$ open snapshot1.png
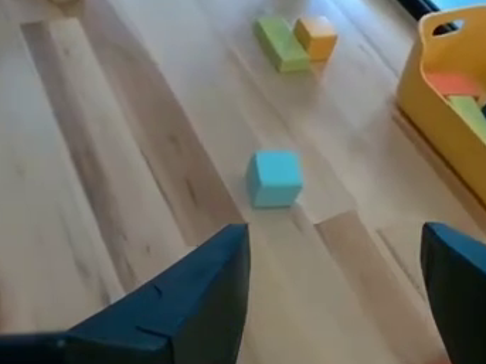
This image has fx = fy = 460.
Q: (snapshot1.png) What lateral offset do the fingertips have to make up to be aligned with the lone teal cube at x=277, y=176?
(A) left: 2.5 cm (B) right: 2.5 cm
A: (A)
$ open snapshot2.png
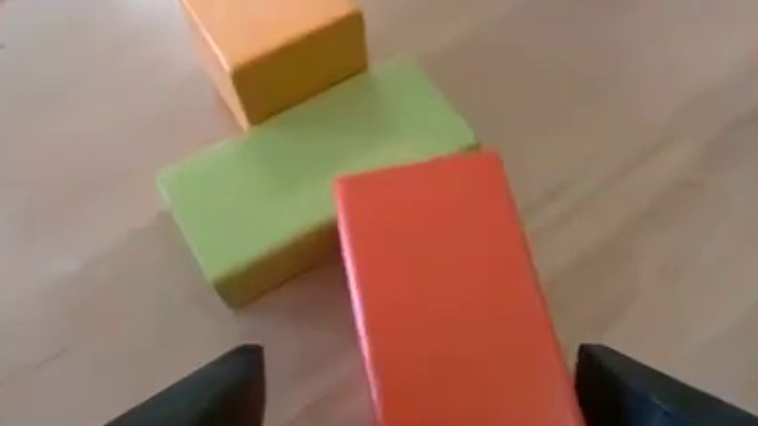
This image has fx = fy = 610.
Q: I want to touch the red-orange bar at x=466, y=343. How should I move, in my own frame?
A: Right: 0.5 cm, up: 1.2 cm, back: 1.1 cm.
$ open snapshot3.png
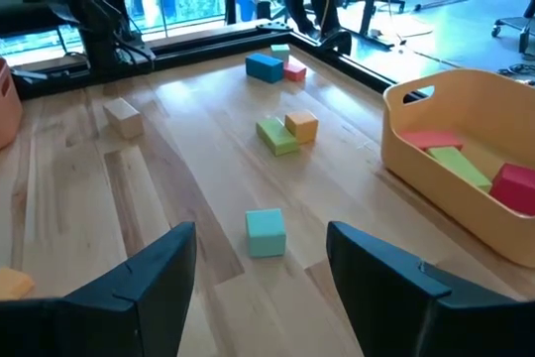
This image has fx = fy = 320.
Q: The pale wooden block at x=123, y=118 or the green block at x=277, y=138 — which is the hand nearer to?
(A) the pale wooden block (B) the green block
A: (B)
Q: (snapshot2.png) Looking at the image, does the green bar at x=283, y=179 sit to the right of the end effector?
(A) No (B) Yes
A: (A)
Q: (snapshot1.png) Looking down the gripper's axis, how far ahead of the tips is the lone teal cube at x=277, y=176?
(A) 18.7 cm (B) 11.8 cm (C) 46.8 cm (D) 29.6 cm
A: (A)
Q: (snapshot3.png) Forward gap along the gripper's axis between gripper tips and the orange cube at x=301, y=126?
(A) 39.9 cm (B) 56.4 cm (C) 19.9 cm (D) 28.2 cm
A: (D)
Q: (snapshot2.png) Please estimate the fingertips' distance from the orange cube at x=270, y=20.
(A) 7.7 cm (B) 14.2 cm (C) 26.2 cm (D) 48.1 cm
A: (A)
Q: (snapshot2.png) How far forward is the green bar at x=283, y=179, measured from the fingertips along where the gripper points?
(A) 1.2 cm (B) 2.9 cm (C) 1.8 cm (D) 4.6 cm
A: (B)
